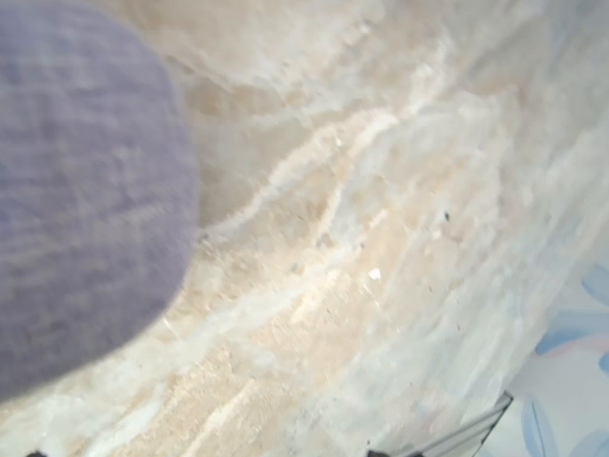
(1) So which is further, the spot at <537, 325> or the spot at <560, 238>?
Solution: spot at <537, 325>
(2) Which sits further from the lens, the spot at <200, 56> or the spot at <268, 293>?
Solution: spot at <268, 293>
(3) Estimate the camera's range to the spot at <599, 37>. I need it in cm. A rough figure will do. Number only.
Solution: 23
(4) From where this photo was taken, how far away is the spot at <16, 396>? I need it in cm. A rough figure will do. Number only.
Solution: 9
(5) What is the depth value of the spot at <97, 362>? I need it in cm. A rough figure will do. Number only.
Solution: 10
